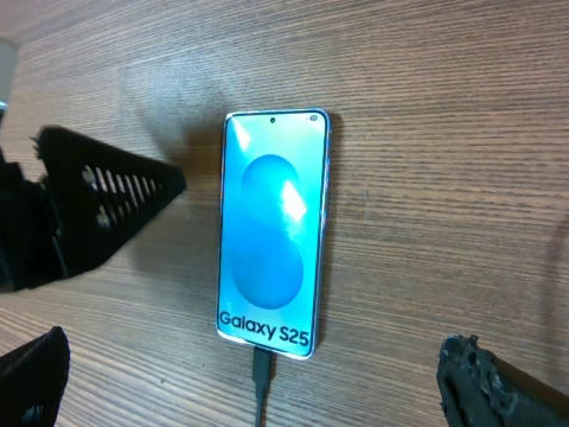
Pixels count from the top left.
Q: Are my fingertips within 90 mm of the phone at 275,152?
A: no
